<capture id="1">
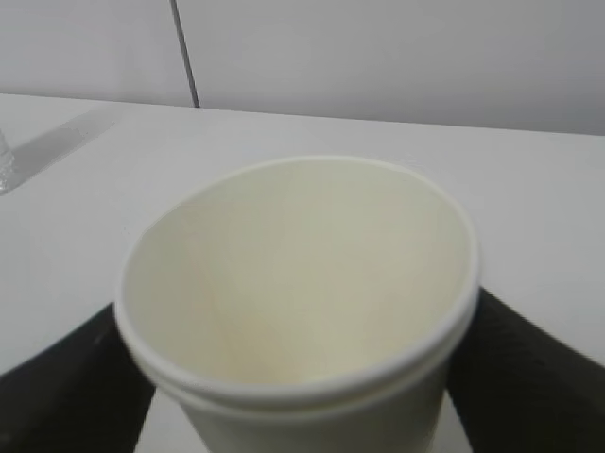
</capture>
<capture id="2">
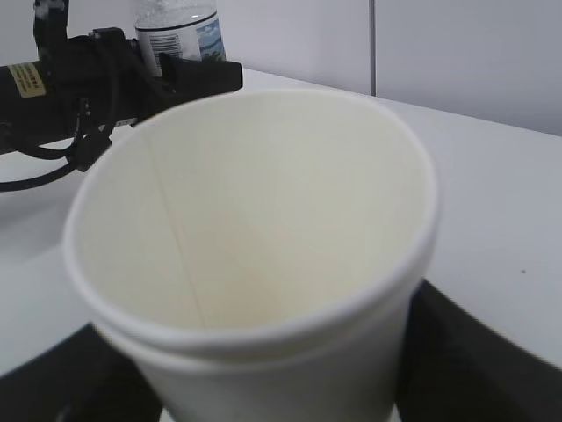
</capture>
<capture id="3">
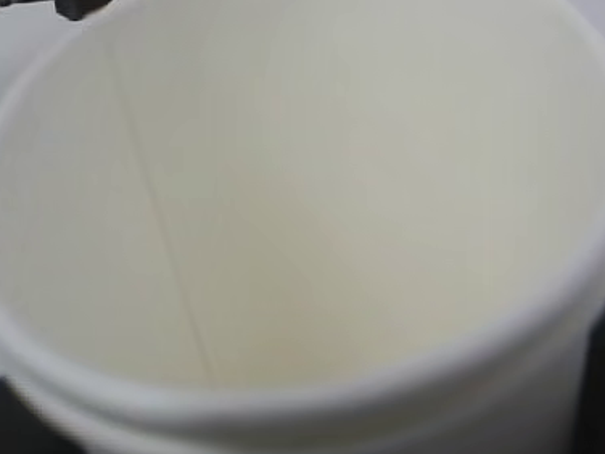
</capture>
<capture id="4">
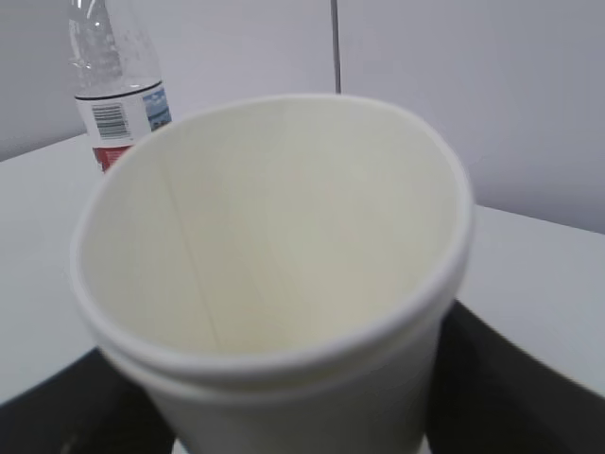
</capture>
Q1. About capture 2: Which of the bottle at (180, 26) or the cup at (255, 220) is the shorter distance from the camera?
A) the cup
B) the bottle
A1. A

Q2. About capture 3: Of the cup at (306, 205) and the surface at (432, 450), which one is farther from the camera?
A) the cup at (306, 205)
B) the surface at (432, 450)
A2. A

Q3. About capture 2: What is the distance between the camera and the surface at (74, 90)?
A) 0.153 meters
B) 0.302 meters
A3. B

